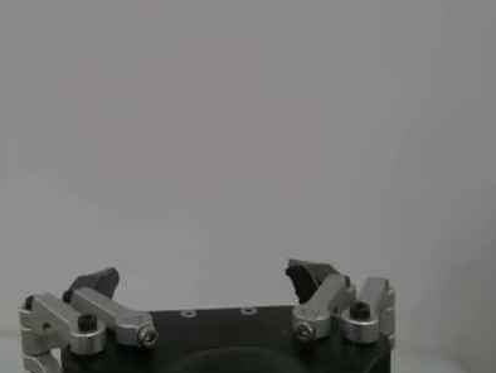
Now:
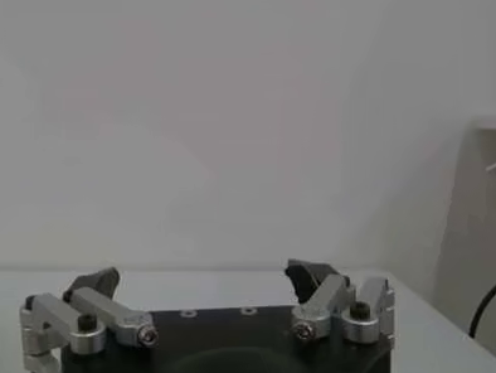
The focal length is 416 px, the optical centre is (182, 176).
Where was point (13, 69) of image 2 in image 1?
[47, 137]
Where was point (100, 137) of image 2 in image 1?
[134, 205]
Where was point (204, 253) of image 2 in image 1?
hidden
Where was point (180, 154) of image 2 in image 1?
[218, 223]
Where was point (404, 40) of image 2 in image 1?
[468, 104]
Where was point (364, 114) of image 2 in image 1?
[421, 183]
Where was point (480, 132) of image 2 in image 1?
out of view
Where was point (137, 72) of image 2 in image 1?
[173, 139]
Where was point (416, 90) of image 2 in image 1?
[482, 158]
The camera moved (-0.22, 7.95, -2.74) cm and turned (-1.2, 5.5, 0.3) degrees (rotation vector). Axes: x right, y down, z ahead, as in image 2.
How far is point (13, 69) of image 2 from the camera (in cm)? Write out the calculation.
Match in image 1: (47, 137)
Lens distortion: small
Corrected for the turn = (47, 137) rotated by (1.2, -5.5, -0.3) degrees = (1, 127)
Parallax in y = 127 − 69 = 58 px
Pixels from centre = 127 − 176 = -49 px
Depth = (focal length × move down − pixels from centre × move ahead) / parallax = (416 × 7.95 − (-49) × (-2.74)) / 58 = (3307.2 − 134.26) / 58 = 3172.94 / 58 = 54.7 cm
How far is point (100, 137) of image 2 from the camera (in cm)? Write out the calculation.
Match in image 1: (134, 205)
Lens distortion: small
Corrected for the turn = (134, 205) rotated by (1.2, -5.5, -0.3) degrees = (93, 197)
Parallax in y = 197 − 137 = 60 px
Pixels from centre = 197 − 176 = 21 px
Depth = (focal length × move down − pixels from centre × move ahead) / parallax = (416 × 7.95 − 21 × (-2.74)) / 60 = (3307.2 − (-57.54)) / 60 = 3364.74 / 60 = 56.1 cm
